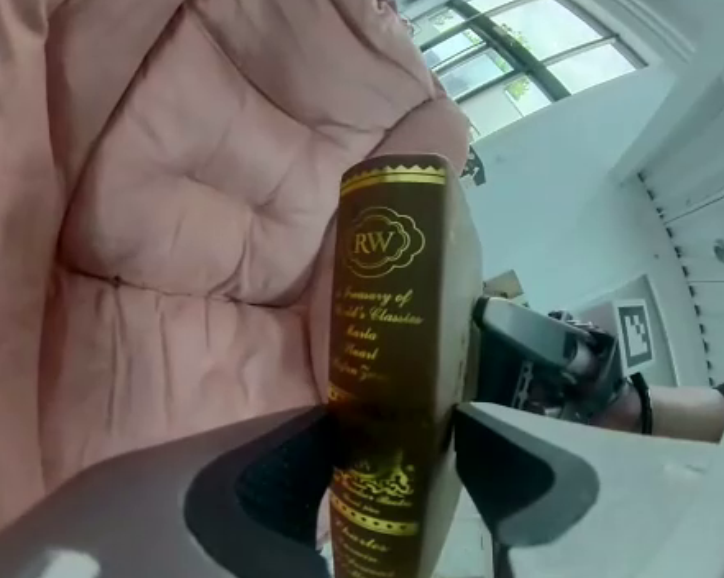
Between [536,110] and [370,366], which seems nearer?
[370,366]

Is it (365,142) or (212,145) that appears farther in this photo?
(365,142)

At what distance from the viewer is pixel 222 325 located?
0.345 m

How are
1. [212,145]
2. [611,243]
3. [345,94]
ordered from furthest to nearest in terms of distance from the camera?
[611,243], [345,94], [212,145]

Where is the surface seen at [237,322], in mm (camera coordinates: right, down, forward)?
(-192, 52, 364)

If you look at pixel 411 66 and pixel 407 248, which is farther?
pixel 411 66

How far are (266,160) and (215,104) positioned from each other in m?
0.102

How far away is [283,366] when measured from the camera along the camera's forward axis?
1.232ft

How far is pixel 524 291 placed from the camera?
2529 millimetres

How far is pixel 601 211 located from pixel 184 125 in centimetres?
353.3

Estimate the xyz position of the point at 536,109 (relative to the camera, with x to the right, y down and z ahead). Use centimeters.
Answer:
(243.8, -263.4, 254.6)

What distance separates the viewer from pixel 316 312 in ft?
1.398

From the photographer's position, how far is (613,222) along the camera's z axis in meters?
1.941

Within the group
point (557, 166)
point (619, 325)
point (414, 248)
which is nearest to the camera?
point (414, 248)

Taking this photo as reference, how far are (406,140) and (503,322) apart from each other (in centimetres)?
39.3

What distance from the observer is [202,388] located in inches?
11.52

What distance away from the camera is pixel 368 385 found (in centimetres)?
8.4

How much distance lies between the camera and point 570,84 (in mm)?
2168

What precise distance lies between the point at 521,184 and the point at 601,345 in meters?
3.224

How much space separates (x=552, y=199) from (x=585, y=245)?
0.676 meters

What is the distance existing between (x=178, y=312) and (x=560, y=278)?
3.249 metres

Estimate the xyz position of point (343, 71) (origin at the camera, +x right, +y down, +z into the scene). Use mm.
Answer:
(-32, -295, 272)

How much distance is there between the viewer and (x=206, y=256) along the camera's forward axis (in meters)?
0.318
